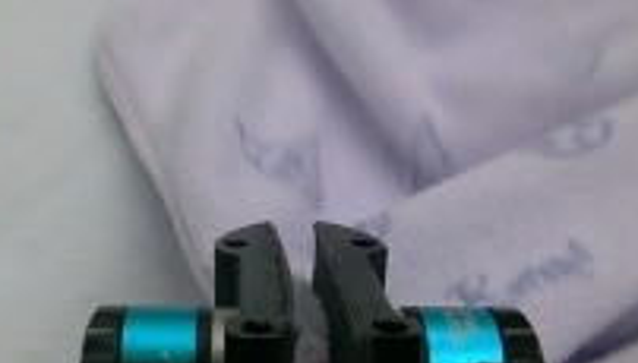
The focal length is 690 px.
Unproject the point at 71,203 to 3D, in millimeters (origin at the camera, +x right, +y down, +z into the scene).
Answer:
(-66, 6, 176)

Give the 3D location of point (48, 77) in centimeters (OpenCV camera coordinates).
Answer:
(-8.0, -3.1, 19.8)

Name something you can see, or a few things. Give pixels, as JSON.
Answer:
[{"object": "towel", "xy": [566, 108]}]

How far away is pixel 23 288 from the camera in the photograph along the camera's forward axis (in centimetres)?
16.2

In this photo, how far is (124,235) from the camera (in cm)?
17.3

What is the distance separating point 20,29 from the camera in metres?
0.208

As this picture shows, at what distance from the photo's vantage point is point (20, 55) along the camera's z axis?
202mm

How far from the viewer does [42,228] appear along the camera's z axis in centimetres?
17.1

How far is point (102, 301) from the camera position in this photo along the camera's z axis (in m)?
0.162

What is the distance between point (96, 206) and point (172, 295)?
0.033 metres

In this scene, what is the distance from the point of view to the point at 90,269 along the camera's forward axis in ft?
0.546

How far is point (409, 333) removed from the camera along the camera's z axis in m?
0.078

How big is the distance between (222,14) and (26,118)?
6.6cm
